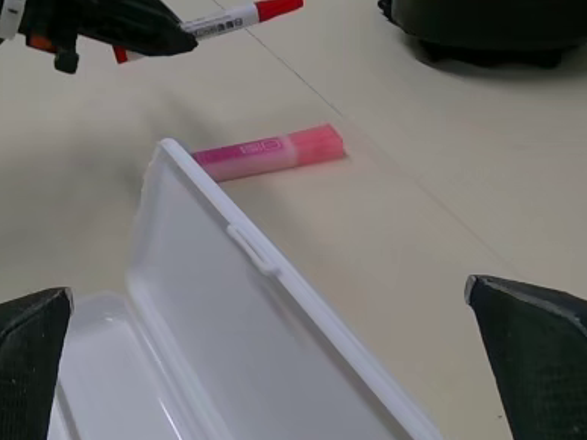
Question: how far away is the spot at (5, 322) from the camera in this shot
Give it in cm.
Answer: 7.4 cm

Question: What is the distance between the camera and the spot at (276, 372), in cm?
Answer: 20.1 cm

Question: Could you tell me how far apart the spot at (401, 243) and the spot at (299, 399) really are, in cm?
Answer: 17.4 cm

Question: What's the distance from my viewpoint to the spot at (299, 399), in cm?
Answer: 19.1 cm

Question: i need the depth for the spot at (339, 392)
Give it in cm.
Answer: 17.5 cm

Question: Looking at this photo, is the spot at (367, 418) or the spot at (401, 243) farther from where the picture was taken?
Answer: the spot at (401, 243)

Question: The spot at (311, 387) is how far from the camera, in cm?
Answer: 18.6 cm

